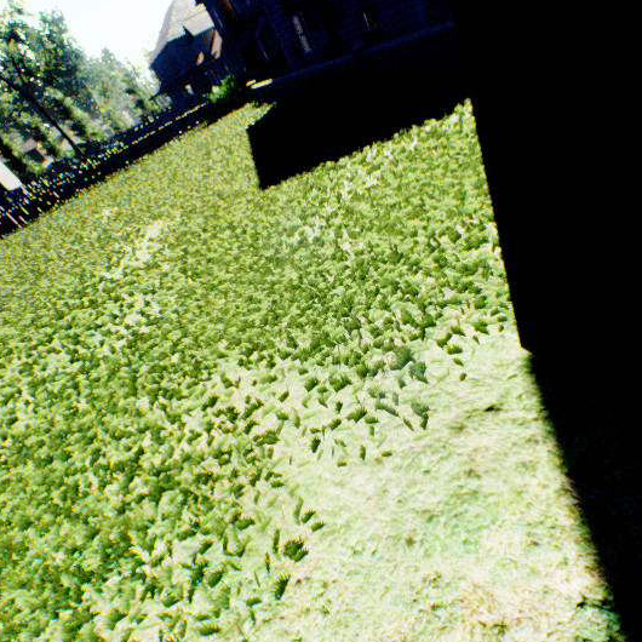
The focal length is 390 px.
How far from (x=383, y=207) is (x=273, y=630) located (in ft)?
13.3

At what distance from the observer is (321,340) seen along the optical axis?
3313 millimetres

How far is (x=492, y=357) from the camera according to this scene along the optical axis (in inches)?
100

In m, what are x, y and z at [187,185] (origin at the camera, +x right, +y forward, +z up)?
(-3.72, 10.95, 3.82)

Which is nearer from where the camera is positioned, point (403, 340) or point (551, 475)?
point (551, 475)

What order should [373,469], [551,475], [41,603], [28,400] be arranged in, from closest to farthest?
[551,475] → [373,469] → [41,603] → [28,400]

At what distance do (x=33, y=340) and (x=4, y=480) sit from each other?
3529mm

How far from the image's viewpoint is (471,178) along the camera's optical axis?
421 centimetres

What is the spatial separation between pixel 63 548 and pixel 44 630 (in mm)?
542

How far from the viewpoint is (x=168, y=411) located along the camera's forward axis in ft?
11.5

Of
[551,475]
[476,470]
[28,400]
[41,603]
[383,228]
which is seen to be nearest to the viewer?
[551,475]

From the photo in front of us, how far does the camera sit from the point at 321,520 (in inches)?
87.4

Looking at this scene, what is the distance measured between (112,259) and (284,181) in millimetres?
4103

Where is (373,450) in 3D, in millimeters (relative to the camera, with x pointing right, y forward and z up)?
(329, 2384, -778)

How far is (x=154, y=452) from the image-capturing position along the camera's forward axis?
3.24 m

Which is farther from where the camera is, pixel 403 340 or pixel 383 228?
pixel 383 228

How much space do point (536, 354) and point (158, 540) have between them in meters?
2.70

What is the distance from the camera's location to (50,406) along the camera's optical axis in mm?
4529

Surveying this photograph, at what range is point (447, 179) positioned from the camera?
4.42 metres

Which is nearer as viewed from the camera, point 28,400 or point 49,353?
point 28,400

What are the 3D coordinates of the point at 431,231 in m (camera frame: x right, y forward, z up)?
(1.13, 3.80, 0.90)

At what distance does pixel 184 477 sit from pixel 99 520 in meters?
0.66

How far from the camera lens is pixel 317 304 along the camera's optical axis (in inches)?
145
